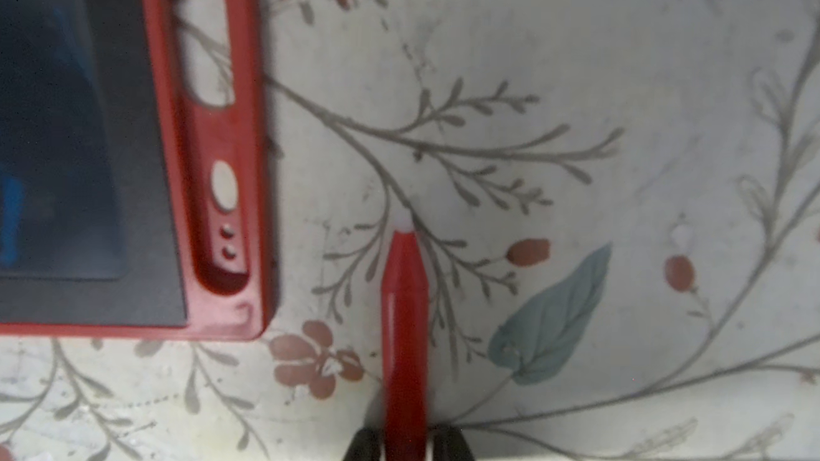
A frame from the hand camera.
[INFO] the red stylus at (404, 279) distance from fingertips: 4.2 cm
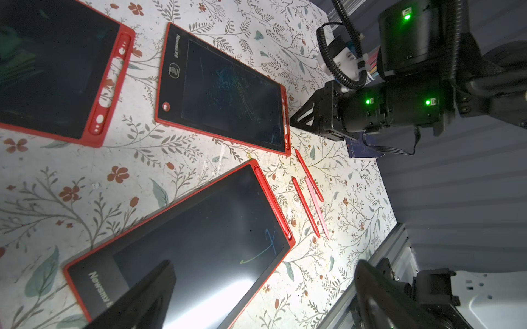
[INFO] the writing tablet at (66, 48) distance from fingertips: 25.6 cm
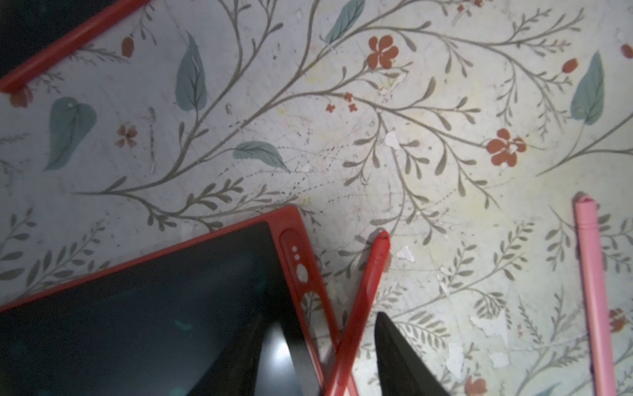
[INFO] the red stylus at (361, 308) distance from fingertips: 2.5 cm
